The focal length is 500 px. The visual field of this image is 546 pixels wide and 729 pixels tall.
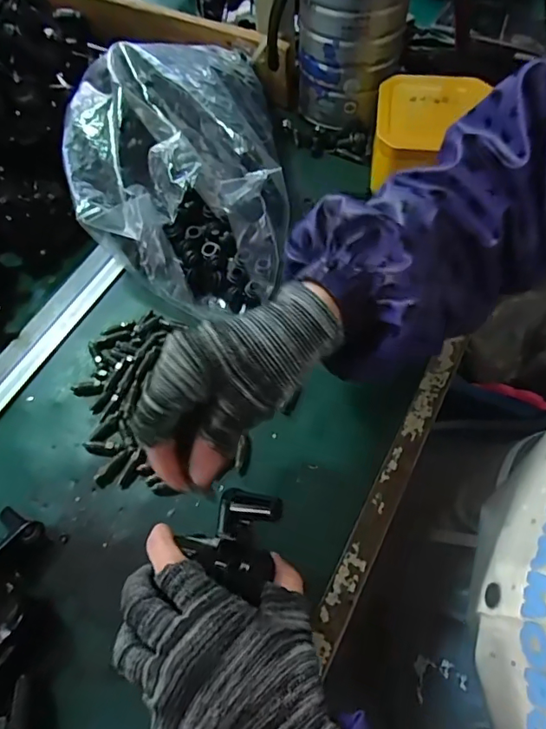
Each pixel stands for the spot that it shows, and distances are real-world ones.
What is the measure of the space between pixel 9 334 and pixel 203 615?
0.301m

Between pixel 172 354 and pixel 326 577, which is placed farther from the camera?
pixel 326 577

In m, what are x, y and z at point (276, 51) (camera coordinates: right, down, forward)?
(0.003, -0.293, 0.473)

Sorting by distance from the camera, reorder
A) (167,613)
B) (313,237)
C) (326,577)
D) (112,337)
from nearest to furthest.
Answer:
(167,613) → (313,237) → (326,577) → (112,337)

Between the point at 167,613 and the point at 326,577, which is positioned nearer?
the point at 167,613

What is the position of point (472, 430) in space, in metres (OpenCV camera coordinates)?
(0.205, 0.068, 0.517)

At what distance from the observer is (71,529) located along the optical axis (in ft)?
1.111

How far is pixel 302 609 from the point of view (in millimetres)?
269

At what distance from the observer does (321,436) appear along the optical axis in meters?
0.363

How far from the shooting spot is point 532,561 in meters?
0.240

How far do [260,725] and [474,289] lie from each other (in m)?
0.248

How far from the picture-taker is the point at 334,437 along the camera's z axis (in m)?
0.361

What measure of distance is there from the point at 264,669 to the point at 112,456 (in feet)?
0.606

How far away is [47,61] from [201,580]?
501 millimetres

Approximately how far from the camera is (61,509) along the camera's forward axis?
0.347m

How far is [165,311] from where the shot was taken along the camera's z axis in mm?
421

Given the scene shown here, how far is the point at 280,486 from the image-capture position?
13.85 inches

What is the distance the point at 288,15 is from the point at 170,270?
355 millimetres

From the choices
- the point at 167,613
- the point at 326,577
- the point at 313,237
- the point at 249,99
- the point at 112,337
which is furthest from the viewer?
the point at 249,99

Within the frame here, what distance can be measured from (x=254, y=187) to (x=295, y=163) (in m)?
0.126

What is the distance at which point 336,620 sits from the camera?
31.0 centimetres

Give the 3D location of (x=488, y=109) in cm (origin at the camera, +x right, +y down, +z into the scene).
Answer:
(12.4, -14.7, 29.1)

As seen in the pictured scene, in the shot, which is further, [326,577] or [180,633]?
[326,577]
